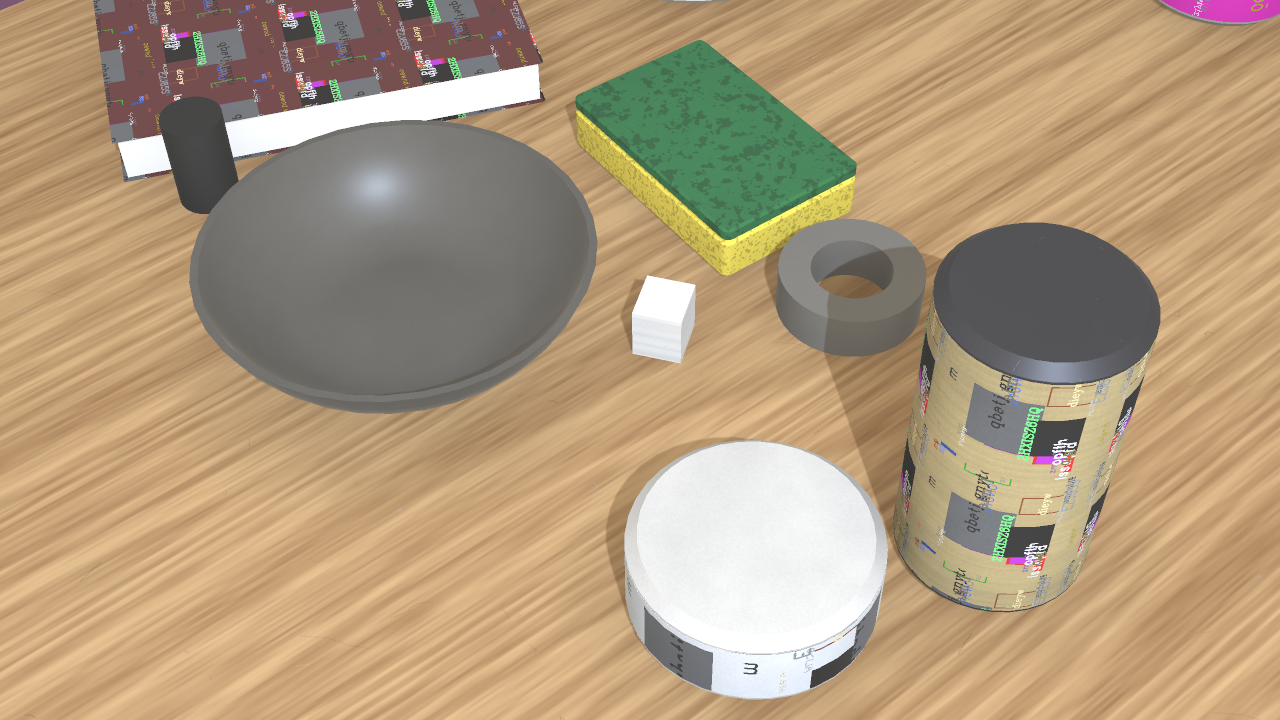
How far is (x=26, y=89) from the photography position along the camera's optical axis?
2.467 ft

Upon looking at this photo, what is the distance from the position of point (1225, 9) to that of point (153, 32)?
0.484m

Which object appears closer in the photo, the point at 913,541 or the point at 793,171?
the point at 913,541

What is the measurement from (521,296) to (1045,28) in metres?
0.296

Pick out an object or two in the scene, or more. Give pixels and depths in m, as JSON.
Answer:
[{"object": "can", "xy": [754, 568], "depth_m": 0.530}]

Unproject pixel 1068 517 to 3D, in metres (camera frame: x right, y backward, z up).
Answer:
(0.133, -0.521, -0.049)

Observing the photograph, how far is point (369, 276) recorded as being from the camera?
66.4 centimetres

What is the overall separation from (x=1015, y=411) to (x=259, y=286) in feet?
1.000

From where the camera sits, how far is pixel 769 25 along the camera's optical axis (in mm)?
781

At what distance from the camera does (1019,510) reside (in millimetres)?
514

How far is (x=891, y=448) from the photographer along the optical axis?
1.994 feet

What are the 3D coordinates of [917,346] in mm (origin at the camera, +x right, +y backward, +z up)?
(106, -642, 5)

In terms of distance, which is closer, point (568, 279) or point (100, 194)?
point (568, 279)

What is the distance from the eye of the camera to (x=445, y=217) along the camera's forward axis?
26.66 inches

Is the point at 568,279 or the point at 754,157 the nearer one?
the point at 568,279

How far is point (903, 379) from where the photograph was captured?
63.1 cm

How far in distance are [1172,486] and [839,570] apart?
144 mm

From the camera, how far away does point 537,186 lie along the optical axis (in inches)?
26.00
